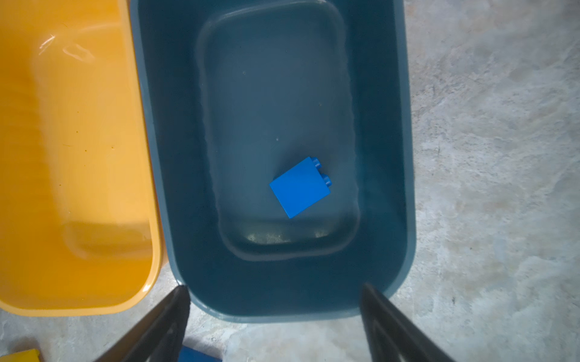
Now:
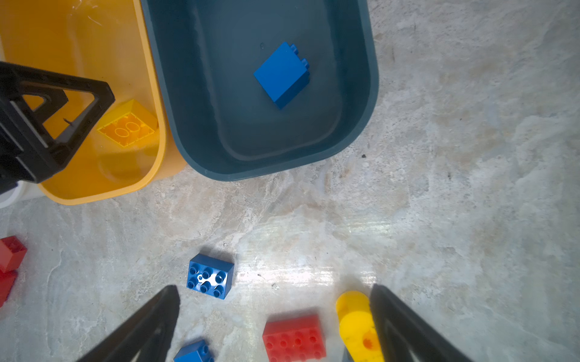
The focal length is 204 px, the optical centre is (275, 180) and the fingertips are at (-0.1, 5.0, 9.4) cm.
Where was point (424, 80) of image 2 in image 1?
[441, 204]
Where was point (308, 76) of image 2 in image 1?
[329, 193]
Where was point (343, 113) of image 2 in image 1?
[361, 231]
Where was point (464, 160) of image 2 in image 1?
[469, 288]
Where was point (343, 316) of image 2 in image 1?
out of view
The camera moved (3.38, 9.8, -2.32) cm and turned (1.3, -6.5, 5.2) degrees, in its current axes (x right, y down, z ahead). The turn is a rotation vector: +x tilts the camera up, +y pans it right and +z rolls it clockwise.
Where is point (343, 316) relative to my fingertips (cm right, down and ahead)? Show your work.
Match in image 1: out of view, so can't triangulate
Estimated depth ≈ 19.4 cm
Right of the camera ≈ 6.5 cm
Down from the camera ≈ 12.2 cm
Offset = (right, down, depth) - fingertips = (6.5, 12.2, 19.4) - (-0.1, 5.0, 9.4) = (6.6, 7.2, 10.0) cm
Between the fingers? no
